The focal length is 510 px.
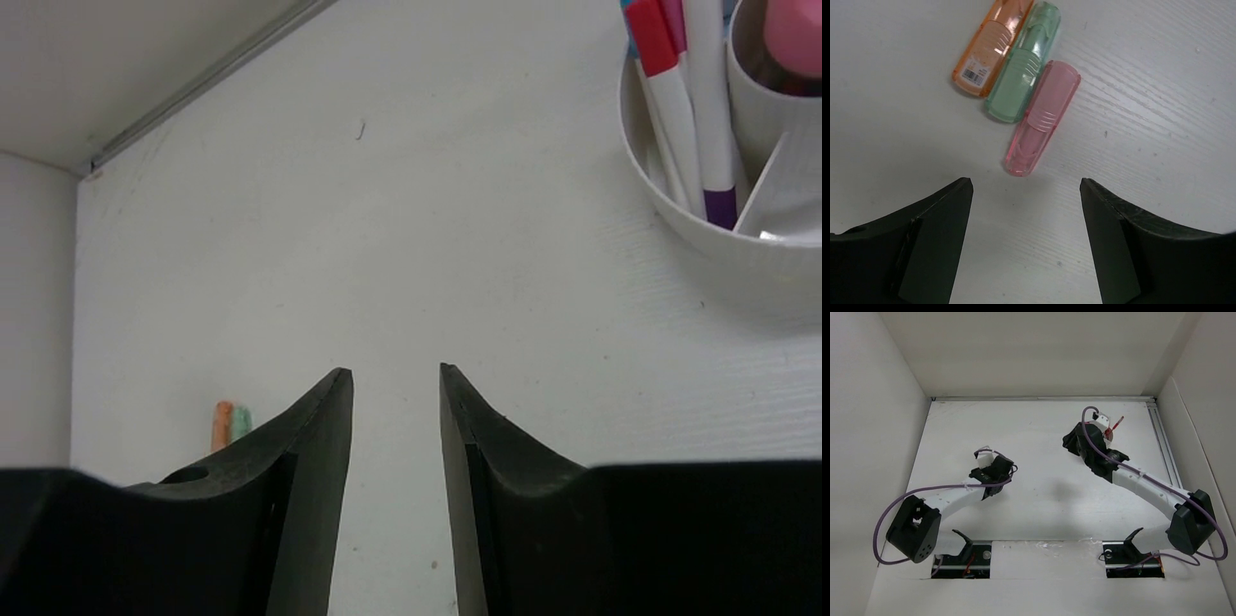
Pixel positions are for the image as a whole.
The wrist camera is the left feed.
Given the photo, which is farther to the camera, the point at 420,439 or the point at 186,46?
the point at 186,46

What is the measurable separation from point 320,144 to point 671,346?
13.24 inches

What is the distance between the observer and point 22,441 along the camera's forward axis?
0.631 metres

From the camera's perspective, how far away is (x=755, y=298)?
0.266 meters

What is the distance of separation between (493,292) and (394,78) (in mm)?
208

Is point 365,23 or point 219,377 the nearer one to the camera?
point 365,23

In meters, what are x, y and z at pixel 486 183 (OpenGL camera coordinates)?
(0.052, 0.091, -0.362)

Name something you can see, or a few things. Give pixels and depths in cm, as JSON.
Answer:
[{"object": "white tub", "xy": [714, 241], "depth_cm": 21.4}]

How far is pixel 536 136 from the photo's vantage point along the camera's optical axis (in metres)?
0.345

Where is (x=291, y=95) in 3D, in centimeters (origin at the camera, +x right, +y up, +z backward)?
(-11.9, 21.1, -49.2)

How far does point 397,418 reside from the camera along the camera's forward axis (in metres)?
0.379

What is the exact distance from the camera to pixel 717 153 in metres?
0.213

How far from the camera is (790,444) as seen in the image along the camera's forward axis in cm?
25.1

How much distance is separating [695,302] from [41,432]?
0.755 m

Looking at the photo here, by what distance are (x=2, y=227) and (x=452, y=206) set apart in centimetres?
65.1

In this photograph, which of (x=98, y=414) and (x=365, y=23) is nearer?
(x=365, y=23)

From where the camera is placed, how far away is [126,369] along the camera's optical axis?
0.590 m

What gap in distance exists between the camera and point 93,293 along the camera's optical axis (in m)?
0.655
